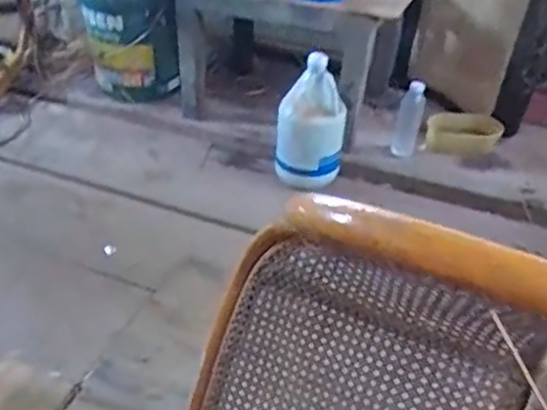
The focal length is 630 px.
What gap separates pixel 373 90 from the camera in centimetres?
193.8

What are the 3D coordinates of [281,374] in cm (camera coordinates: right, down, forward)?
(1.1, 23.1, 83.1)

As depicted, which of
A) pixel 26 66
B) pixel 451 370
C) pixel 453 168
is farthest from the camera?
pixel 26 66

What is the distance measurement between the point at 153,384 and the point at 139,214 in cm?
54.1

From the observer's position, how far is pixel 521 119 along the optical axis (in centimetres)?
183.6

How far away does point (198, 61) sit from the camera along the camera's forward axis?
1.88m

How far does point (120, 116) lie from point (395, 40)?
81.2 cm

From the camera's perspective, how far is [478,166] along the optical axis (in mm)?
1724

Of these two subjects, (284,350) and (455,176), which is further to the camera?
(455,176)

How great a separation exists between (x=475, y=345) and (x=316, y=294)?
20.6 centimetres

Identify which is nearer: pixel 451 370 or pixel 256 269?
pixel 451 370

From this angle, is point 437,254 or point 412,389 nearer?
point 437,254

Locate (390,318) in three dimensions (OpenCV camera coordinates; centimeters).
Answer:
(14.1, 13.9, 75.5)

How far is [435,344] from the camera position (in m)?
0.73

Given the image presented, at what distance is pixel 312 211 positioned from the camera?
47.5cm

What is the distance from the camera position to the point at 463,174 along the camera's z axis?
1662 mm

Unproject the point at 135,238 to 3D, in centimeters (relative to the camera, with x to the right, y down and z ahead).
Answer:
(-32.5, 8.1, 145.4)

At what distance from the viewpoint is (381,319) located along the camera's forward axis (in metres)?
0.76

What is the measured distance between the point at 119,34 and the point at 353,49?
0.65 metres

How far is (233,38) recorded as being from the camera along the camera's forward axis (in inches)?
76.98

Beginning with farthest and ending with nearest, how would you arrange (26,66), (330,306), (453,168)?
(26,66), (453,168), (330,306)

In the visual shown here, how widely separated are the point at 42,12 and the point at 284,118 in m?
1.18

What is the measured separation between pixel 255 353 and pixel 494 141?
3.692 ft
